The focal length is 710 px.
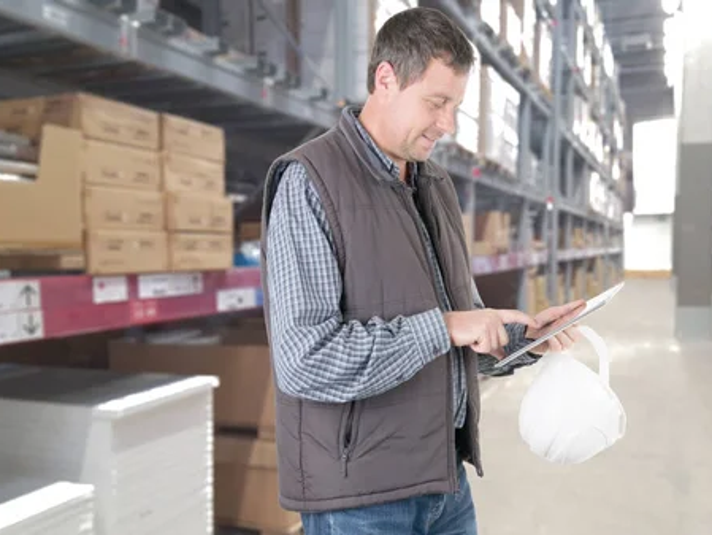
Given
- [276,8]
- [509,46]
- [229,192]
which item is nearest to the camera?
[276,8]

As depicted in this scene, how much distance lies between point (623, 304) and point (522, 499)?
9626 millimetres

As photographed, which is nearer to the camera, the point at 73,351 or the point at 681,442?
the point at 73,351

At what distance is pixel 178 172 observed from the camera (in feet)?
7.37

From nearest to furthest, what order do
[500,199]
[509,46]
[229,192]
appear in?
[229,192], [509,46], [500,199]

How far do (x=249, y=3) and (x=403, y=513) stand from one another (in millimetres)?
2472

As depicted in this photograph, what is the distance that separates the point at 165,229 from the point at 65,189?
1.43 ft

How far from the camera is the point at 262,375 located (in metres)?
2.71

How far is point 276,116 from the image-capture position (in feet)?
11.0

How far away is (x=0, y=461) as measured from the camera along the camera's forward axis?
1981mm

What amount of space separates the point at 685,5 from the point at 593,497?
7617mm

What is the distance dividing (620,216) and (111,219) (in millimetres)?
19347

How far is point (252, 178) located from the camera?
3.96 m

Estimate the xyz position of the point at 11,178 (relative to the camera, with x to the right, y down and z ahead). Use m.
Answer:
(-0.82, -0.21, 1.69)

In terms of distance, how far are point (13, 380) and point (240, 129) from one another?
1.82 metres

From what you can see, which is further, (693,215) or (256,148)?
(693,215)

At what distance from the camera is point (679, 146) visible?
8608 millimetres

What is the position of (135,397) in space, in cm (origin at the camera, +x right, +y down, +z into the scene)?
(-62, 36, 199)

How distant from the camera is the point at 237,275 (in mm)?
2642

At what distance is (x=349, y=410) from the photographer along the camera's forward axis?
120 centimetres

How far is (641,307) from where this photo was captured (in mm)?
11941

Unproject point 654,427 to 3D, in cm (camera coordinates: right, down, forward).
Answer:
(180, 97, 425)
